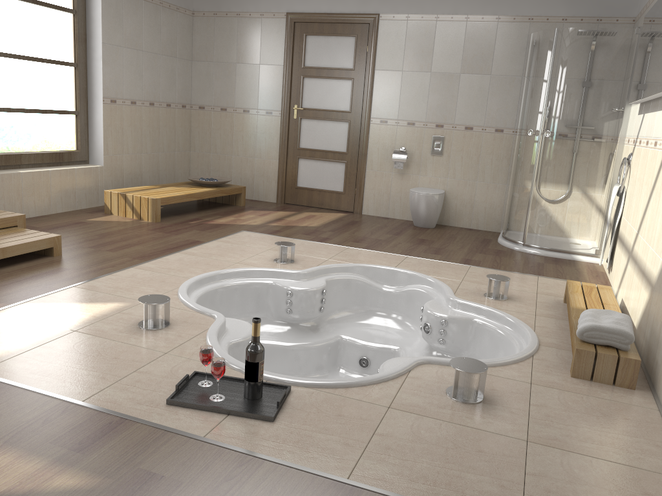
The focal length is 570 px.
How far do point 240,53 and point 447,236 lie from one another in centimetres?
323

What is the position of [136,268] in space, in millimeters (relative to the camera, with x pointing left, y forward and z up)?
(1265, 3721, -132)

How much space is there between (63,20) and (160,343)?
159 inches

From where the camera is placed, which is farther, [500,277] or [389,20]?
[389,20]

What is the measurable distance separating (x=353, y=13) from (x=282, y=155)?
1.73m

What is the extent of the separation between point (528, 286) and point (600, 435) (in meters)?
2.01

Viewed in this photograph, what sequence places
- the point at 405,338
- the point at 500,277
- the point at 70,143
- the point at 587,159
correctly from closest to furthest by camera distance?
the point at 500,277 < the point at 405,338 < the point at 587,159 < the point at 70,143

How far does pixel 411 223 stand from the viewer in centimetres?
611

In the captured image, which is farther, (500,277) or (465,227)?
(465,227)

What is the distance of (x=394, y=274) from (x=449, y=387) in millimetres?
1817

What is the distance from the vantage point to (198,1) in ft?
22.0

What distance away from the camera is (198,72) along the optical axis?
6.87 m

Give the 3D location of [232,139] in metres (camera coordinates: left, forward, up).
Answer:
(1.18, 6.88, 1.30)

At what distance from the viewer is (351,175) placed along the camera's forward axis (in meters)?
6.46

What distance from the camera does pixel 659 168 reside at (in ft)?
10.3

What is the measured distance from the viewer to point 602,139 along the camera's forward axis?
15.5 ft

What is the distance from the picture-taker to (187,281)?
11.4ft

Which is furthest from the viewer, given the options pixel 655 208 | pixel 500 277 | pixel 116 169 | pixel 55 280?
pixel 116 169

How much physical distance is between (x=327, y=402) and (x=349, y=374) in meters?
1.72

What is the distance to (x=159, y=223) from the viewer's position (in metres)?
5.17

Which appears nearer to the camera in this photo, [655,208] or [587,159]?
[655,208]

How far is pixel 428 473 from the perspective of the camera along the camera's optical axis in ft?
5.83

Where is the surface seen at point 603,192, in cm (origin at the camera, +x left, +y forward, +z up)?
(-228, 479, 47)
